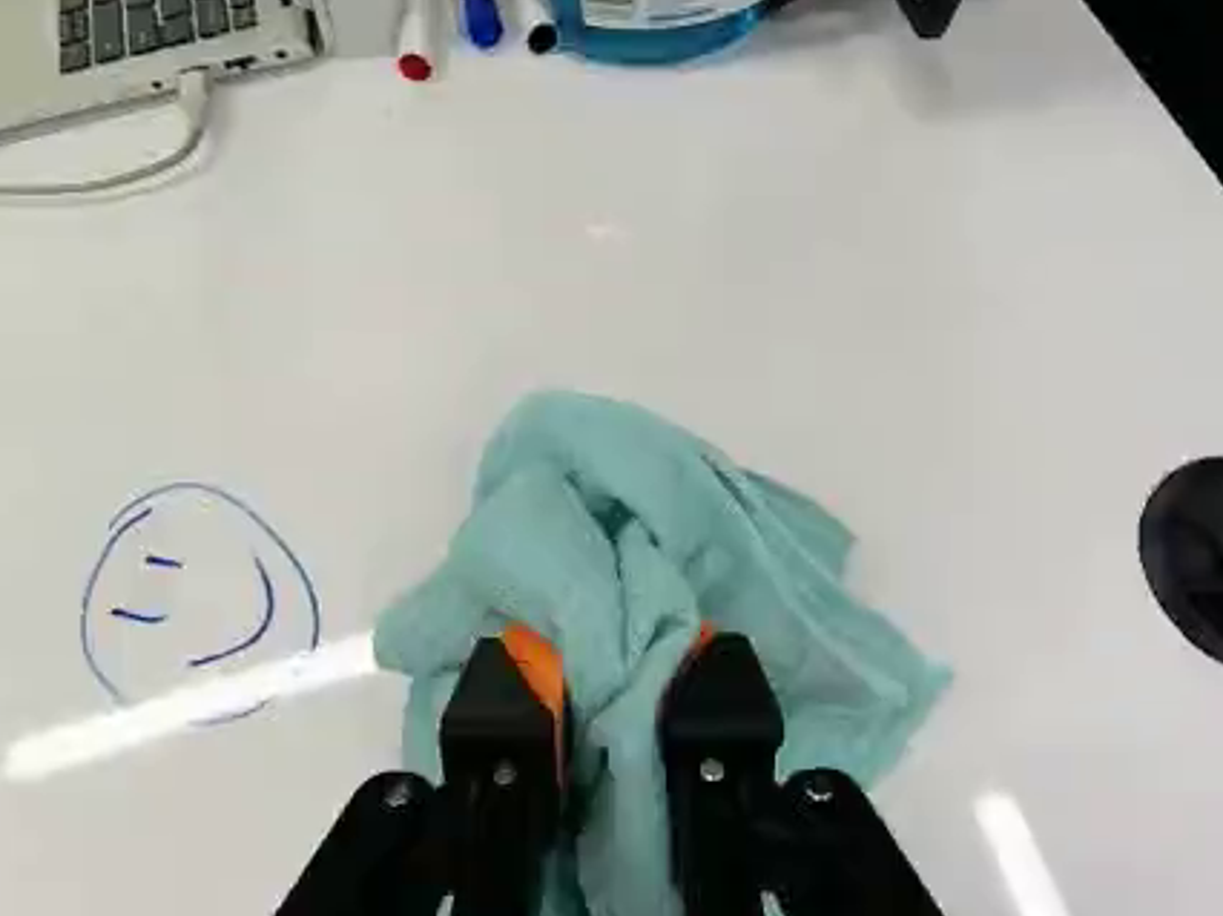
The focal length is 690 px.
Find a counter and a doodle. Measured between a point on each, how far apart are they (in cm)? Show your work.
Counter: pixel (960, 325), depth ~ 30.3 cm
Doodle: pixel (199, 604), depth ~ 26.7 cm
Gap across the image ~ 33.6 cm
Depth gap = 30.3 - 26.7 = 3.6 cm
Distance = sqrt(gap across the image**2 + depth gap**2) = sqrt(33.6**2 + 3.6**2) = 33.8 cm
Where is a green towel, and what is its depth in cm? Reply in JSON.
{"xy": [673, 518], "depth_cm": 15.6}
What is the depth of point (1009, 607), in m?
0.265
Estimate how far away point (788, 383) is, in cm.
29.5
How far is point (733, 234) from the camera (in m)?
0.319
